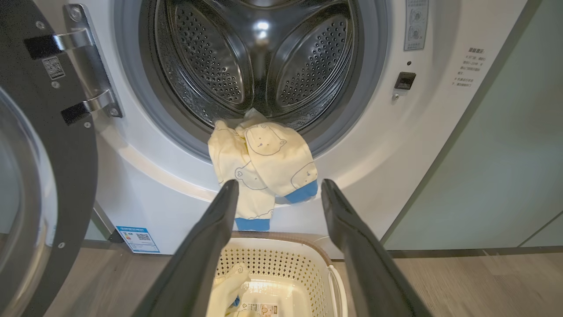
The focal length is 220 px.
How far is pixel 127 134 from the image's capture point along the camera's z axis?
0.332 metres

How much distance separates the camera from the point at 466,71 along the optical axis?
0.253 m

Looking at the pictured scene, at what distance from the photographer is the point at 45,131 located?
0.213 meters

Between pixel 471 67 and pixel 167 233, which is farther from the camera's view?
pixel 167 233

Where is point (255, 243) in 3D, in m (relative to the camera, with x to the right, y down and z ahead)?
(-0.053, 0.196, 0.471)

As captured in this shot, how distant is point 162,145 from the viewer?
34.6 centimetres

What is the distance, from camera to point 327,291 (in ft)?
1.352

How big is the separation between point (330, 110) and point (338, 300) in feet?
1.069

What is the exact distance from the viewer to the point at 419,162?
0.347 m

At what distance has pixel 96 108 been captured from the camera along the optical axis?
270 mm

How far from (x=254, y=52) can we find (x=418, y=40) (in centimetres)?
23.3

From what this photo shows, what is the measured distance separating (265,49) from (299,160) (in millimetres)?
188

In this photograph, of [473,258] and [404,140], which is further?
[473,258]

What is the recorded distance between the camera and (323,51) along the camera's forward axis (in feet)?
1.030

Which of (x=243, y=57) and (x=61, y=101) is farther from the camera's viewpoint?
(x=243, y=57)

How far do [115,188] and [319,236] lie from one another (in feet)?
1.380

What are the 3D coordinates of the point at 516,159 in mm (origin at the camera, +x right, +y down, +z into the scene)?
(408, 6, 346)
